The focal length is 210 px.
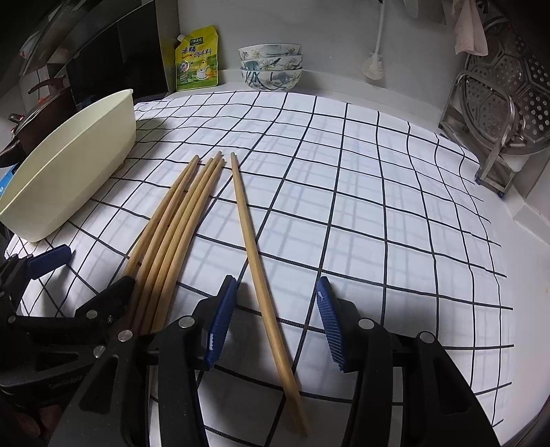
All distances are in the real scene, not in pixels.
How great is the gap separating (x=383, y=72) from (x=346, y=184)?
1.171 feet

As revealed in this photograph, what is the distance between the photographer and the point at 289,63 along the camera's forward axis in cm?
27.0

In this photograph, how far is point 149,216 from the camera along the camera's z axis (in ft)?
0.527

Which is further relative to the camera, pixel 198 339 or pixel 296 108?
pixel 296 108

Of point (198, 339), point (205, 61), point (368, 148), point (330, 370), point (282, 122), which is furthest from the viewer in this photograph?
point (205, 61)

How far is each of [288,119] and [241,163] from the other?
0.121m

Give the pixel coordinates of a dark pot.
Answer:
(37, 112)

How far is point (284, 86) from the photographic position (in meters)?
0.310

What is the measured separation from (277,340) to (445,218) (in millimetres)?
194

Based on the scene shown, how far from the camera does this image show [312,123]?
0.846ft

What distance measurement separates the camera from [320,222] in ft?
0.518

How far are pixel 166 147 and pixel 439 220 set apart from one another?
321 millimetres

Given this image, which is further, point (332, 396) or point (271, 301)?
point (271, 301)

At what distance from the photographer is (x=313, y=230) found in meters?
0.153

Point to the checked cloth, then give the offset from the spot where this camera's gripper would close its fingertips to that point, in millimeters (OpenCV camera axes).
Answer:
(377,206), offset (88, -61, 40)

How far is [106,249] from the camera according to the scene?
0.138m

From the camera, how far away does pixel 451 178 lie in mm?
204

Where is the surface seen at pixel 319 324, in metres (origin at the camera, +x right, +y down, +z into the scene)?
(0.025, 0.052, 0.114)

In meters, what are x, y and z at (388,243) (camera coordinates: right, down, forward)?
(0.087, 0.007, 0.146)
